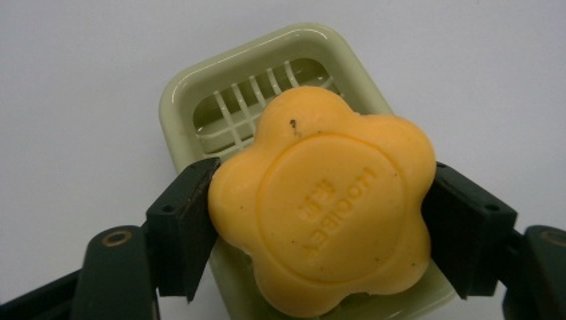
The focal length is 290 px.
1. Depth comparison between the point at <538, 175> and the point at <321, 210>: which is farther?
point at <538, 175>
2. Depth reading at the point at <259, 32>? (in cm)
16.2
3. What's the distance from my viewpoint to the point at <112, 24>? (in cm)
16.9
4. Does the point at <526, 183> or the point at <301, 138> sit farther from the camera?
point at <526, 183>
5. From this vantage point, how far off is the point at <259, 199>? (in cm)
7.0
